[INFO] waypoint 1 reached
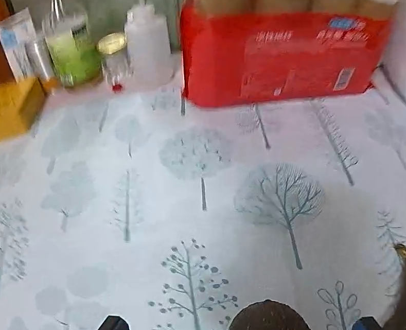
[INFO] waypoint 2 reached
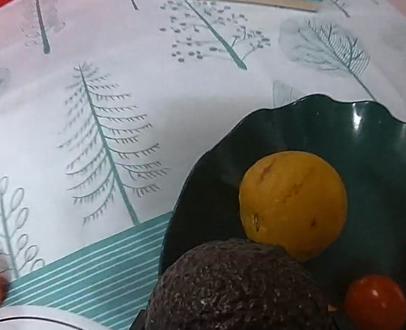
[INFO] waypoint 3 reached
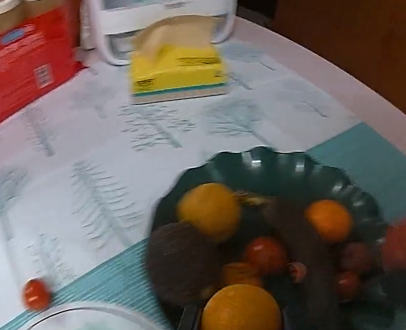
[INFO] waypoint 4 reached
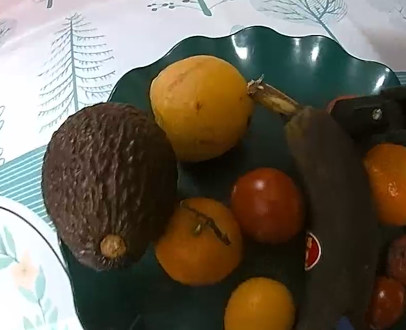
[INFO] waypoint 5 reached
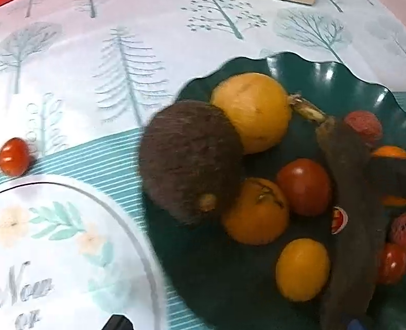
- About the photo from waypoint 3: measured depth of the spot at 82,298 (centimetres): 25.3
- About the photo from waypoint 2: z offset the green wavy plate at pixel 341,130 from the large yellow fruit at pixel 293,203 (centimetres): 6.6
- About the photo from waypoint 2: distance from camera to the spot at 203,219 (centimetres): 15.3
